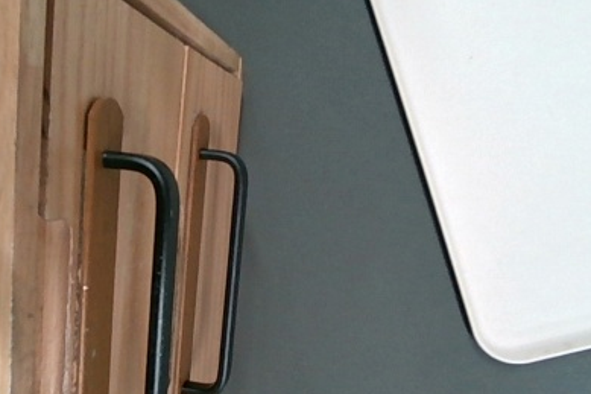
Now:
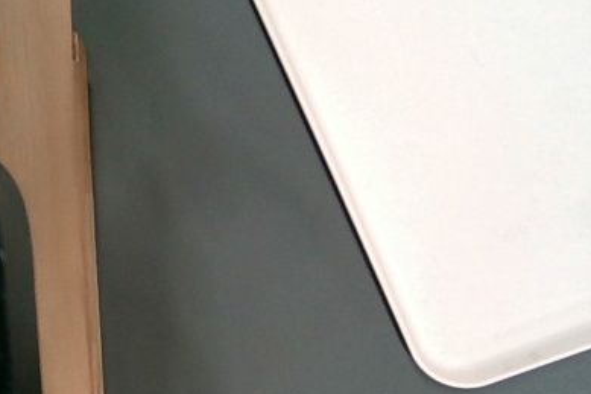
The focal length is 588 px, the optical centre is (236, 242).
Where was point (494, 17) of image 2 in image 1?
[570, 84]
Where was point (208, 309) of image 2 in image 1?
[315, 281]
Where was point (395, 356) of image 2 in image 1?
[459, 332]
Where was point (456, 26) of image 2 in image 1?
[540, 87]
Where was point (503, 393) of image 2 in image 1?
[539, 370]
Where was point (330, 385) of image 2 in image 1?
[404, 350]
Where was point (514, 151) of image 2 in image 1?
[572, 187]
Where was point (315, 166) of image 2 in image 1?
[415, 180]
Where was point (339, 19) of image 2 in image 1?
[450, 70]
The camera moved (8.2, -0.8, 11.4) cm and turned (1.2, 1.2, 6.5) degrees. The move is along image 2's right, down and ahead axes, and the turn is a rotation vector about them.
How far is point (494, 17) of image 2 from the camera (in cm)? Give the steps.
Same point in image 1: (570, 84)
Lens distortion: small
Corrected for the turn = (570, 84) rotated by (-1.2, -1.2, -6.5) degrees = (533, 63)
Disparity in y = 63 − 17 = 46 px
Pixels from centre = 63 − 242 = -179 px
Depth = (focal length × move down − pixels from centre × move ahead) ÷ disparity = (588 × (-0.8) − (-179) × 11.4) ÷ 46 = (-470.4 − (-2040.6)) ÷ 46 = 1570.2 ÷ 46 = 34.1 cm
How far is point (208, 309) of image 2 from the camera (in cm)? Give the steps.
Same point in image 1: (315, 281)
Lens distortion: small
Corrected for the turn = (315, 281) rotated by (-1.2, -1.2, -6.5) degrees = (307, 285)
Disparity in x = 307 − 208 = 99 px
Pixels from centre = 307 − 236 = 71 px
Depth = (focal length × move right − pixels from centre × move ahead) ÷ disparity = (588 × 8.2 − 71 × 11.4) ÷ 99 = (4821.6 − 809.4) ÷ 99 = 4012.2 ÷ 99 = 40.5 cm
